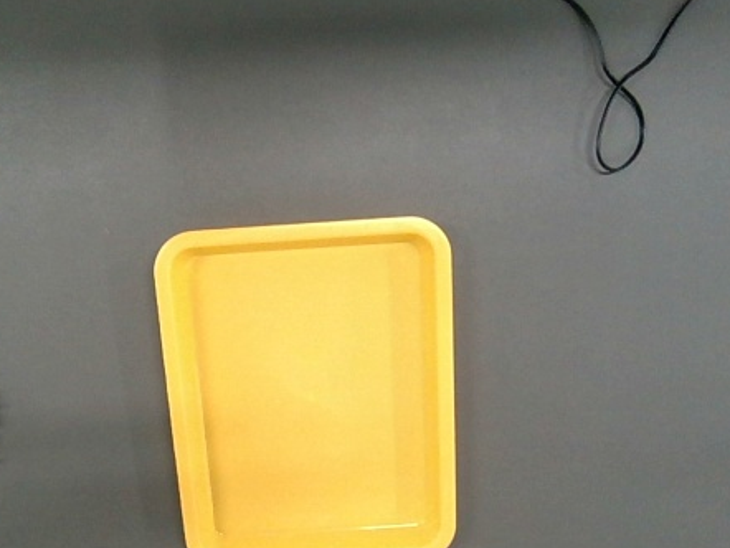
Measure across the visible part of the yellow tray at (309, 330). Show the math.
Physical size ≈ 26.5 cm
Opposite edges: (169, 403), (453, 386)
Size in the image = √((453 - 169)² + (403 - 386)²) = 285 px
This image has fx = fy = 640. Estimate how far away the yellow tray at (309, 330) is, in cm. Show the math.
Depth = focal length × physical size / size in the image = 640 × 26.5 / 285 = 59.5 cm
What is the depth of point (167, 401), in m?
0.63
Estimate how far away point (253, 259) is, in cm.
59.7
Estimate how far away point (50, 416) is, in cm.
63.7
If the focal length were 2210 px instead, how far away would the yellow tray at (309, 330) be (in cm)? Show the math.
Depth = focal length × physical size / size in the image = 2210 × 26.5 / 285 = 205.5 cm
